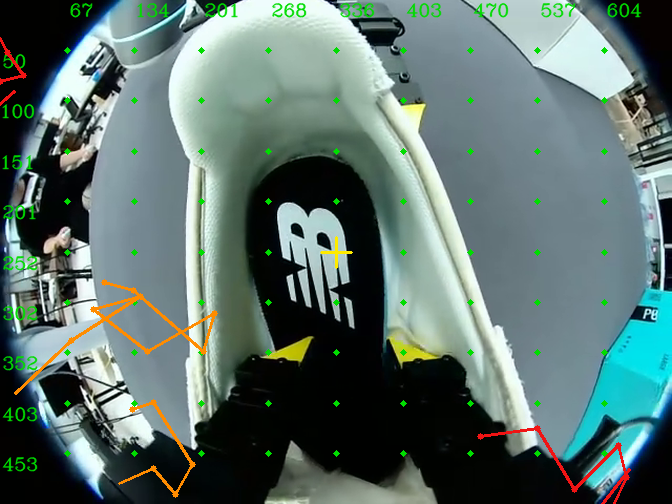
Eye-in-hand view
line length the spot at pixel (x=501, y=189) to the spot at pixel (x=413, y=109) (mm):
91
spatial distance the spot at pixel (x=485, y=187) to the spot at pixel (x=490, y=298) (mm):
77
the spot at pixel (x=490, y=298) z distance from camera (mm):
128
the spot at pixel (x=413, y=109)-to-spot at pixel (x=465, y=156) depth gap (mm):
41
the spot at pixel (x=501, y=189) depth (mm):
127
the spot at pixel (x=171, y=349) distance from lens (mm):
141
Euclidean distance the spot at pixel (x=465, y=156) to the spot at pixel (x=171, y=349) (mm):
291
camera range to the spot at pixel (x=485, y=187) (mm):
127
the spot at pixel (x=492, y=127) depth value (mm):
126
